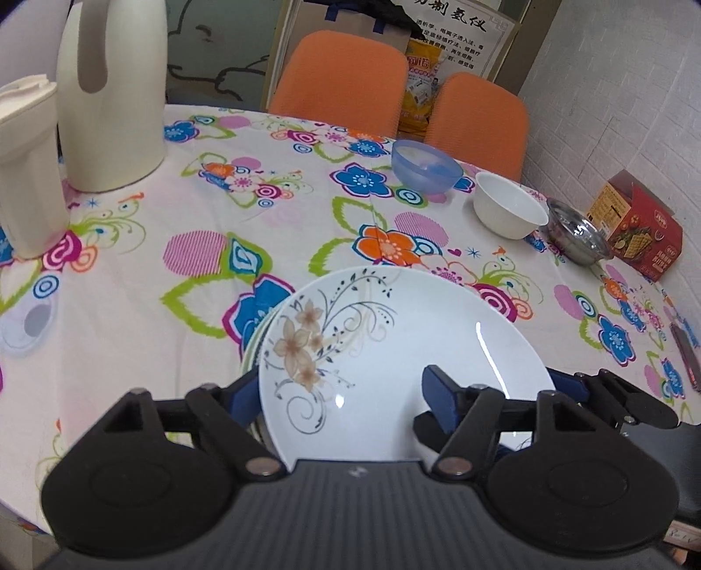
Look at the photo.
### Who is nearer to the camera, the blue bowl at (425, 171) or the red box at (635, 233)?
Closer: the blue bowl

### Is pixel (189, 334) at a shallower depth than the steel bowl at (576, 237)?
Yes

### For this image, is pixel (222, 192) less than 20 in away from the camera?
Yes

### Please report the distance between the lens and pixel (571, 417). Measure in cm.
The depth is 7.5 cm.

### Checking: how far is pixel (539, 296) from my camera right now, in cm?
Around 33.8 cm.

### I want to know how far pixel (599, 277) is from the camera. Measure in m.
It's roughly 0.435 m from the lens.

